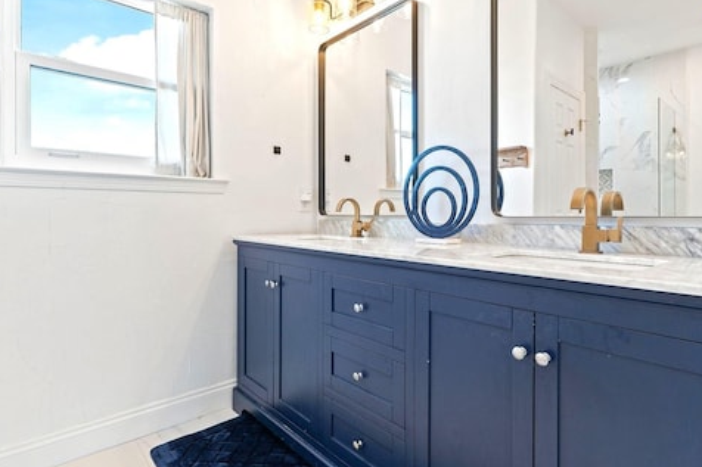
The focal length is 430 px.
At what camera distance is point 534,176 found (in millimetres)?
1641

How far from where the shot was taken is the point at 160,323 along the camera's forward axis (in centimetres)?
218

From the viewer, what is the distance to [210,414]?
231 cm

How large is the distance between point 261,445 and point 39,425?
887mm

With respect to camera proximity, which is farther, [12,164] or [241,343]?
[241,343]

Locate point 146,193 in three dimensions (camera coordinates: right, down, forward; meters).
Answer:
(-0.95, -0.19, 2.10)

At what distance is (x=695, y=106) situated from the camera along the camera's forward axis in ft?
3.99

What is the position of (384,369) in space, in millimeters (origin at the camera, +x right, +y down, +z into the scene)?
(114, 442, 1432)

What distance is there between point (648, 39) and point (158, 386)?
2487 millimetres

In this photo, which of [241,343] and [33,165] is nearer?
[33,165]

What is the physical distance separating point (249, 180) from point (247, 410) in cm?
119

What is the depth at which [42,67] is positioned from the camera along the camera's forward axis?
1.91 m

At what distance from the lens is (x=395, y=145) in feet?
7.16

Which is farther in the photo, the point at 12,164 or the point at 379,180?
the point at 379,180

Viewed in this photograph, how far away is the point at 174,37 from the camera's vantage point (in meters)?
2.21

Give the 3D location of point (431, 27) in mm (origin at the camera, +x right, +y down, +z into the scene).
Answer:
(385, -981, 1984)

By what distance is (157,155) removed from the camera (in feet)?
7.27

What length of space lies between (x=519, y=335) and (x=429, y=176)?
3.69 feet

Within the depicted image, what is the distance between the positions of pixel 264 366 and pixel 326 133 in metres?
1.34

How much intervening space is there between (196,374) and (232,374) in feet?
0.63

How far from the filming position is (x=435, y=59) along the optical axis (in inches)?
77.9
